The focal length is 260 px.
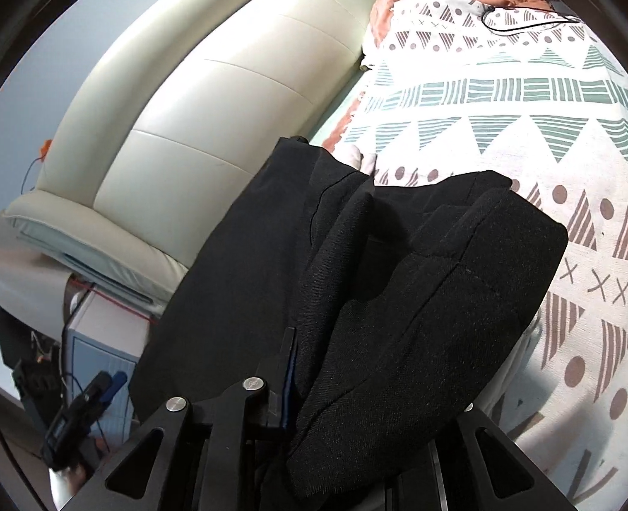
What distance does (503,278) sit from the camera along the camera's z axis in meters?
0.06

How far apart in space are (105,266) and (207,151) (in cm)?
32.6

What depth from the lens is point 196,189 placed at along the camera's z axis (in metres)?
0.49

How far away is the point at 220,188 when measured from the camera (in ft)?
1.65

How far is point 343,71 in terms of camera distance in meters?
0.54

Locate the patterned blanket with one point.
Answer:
[501,106]

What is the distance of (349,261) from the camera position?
9.3 cm

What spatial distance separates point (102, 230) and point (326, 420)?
57.8cm

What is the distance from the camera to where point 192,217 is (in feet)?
1.63

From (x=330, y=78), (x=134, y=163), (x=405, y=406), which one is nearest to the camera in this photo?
(x=405, y=406)

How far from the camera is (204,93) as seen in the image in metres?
0.44

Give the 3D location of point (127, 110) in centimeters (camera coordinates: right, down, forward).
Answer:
(-45.0, -35.9, 42.0)

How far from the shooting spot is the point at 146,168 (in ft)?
1.44

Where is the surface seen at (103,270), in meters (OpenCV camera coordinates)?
(-0.450, 0.022, 0.407)

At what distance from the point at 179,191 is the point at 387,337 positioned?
53.1 centimetres

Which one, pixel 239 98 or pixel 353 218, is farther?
pixel 239 98

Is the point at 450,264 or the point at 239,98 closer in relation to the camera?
the point at 450,264

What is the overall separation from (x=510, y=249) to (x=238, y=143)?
0.54 metres
